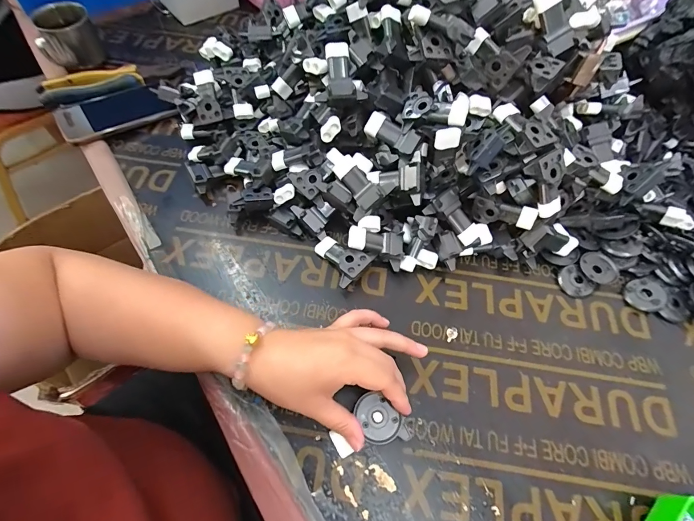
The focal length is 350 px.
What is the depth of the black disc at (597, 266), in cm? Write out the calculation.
Edges: (584, 253), (613, 282)
Real span ≈ 4.8 cm
Span in pixels = √((613 − 584)² + (282 − 253)²) = 41 px
Distance from the camera = focal length × real span ÷ span in pixels = 350 × 4.8 ÷ 41 = 41.0 cm
